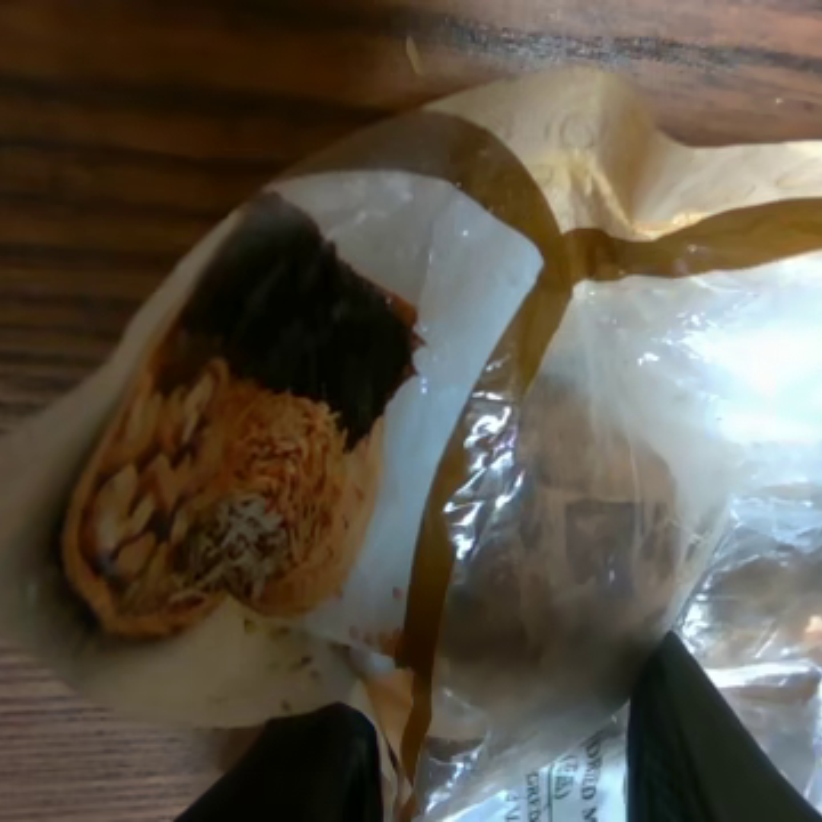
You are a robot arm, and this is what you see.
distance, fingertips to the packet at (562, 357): 44 millimeters.
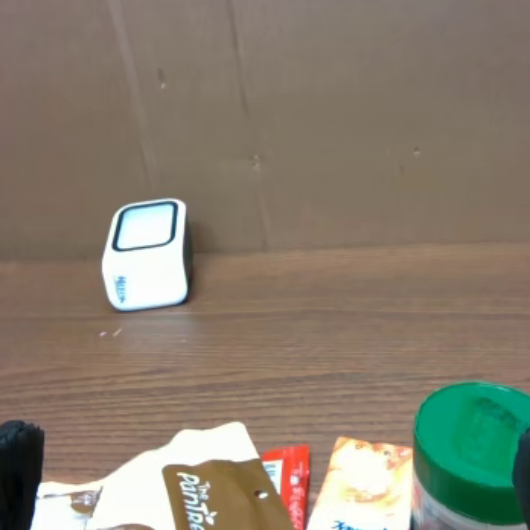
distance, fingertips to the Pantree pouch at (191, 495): 219 millimeters.
